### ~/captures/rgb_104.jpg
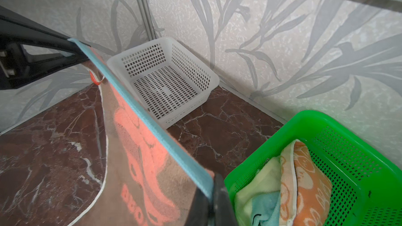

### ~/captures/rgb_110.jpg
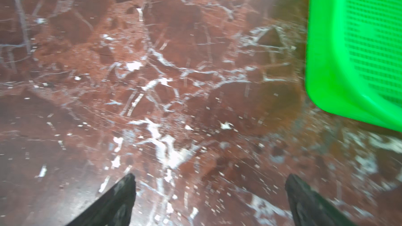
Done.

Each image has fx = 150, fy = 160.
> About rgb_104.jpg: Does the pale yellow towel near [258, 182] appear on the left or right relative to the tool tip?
right
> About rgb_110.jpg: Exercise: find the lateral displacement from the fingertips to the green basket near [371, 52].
right 0.262 metres
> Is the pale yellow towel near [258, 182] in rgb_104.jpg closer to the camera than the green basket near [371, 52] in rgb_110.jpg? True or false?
false
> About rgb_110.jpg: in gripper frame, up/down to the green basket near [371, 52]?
up 0.035 metres
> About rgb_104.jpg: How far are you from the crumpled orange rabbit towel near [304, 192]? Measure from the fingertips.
0.311 metres
